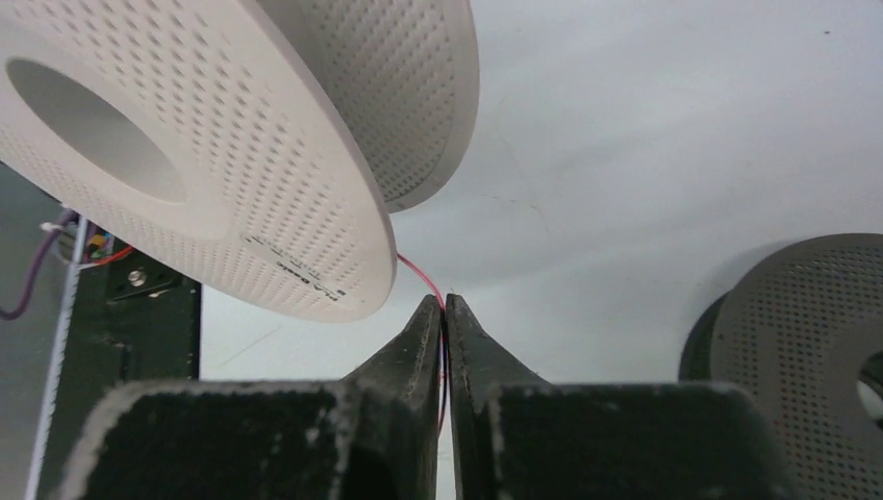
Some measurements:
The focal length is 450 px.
Compared with the spot now at the image centre, does the white perforated spool at pixel (206, 160) slip out of the picture earlier or later when the camera turns left?

Later.

Suppose the robot picks up the white perforated spool at pixel (206, 160), then the grey spool at pixel (799, 325). Which way does its hand move between the picks, right or left?

Right.

